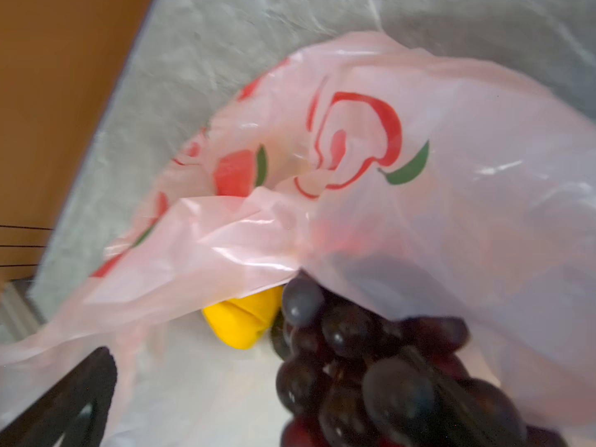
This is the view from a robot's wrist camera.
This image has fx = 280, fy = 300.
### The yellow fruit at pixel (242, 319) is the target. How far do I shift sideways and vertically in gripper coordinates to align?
Left: 1.1cm; down: 9.8cm

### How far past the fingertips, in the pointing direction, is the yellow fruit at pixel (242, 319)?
10.5cm

